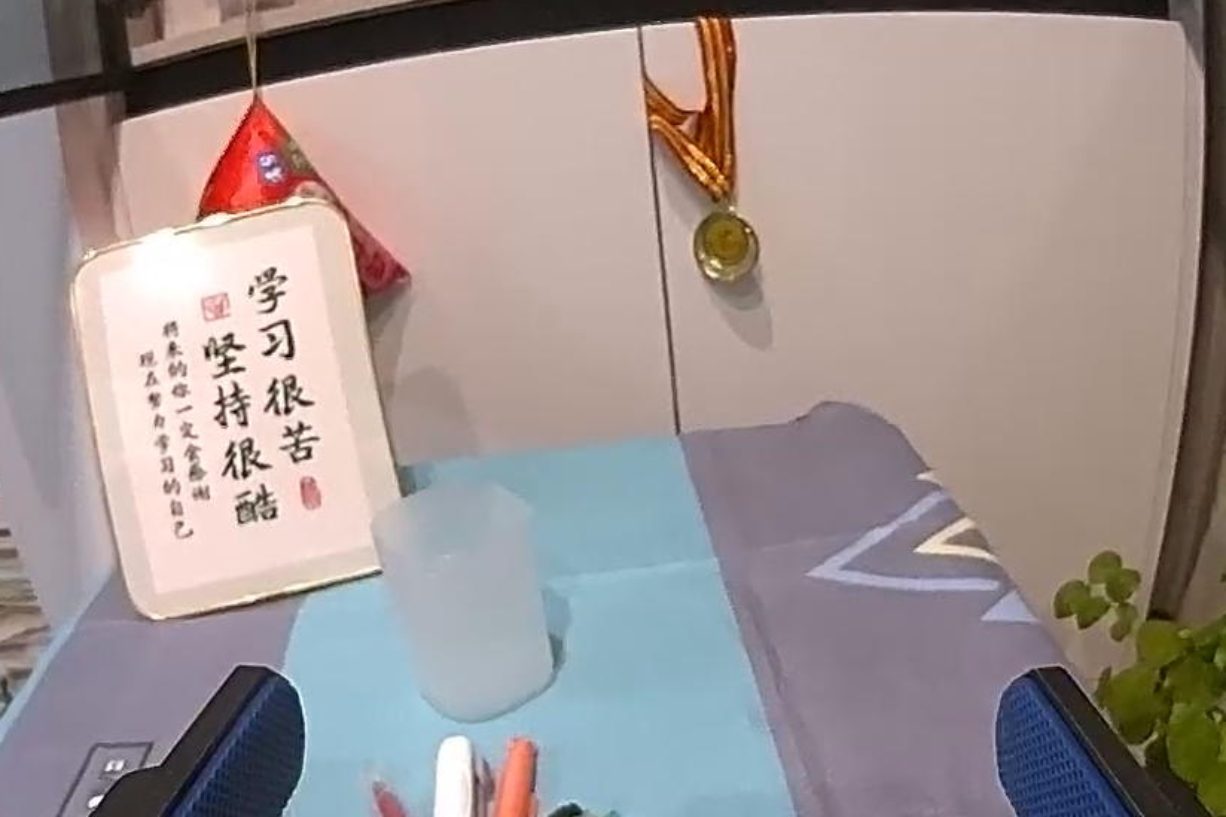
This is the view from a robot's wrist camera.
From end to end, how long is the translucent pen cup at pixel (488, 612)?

It comes to about 11.5cm.

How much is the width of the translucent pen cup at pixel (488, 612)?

It measures about 6.9cm.

